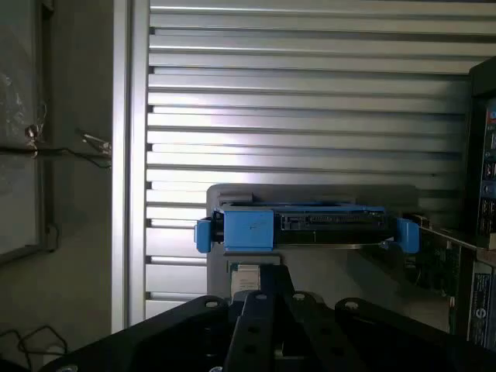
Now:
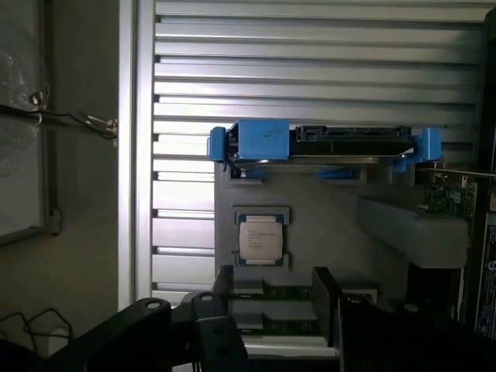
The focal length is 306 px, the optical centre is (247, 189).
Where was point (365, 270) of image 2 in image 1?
hidden
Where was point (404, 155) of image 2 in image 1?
[385, 242]
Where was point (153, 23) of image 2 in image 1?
[146, 74]
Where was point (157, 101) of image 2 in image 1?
[150, 149]
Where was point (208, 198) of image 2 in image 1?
hidden
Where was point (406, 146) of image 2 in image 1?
[386, 235]
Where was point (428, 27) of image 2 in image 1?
[415, 78]
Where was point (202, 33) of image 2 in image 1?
[194, 84]
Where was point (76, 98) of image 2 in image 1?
[73, 115]
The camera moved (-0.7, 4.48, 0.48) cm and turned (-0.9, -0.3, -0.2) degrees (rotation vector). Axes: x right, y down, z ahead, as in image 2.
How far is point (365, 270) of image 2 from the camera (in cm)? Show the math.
Match in image 1: hidden, so can't triangulate
Estimated depth: about 31.2 cm
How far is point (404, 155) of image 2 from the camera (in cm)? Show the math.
Match in image 1: (385, 242)
Lens distortion: small
With the camera's turn undone = (385, 242) rotated by (0.9, 0.3, 0.2) degrees = (386, 238)
Shift in y = 238 - 155 = 83 px
Pixels from centre = 238 - 189 = 49 px
Depth = (focal length * move down - pixels from centre * move ahead) / shift = (306 * 4.48 - 49 * 0.48) / 83 = (1370.88 - 23.52) / 83 = 1347.36 / 83 = 16.2 cm
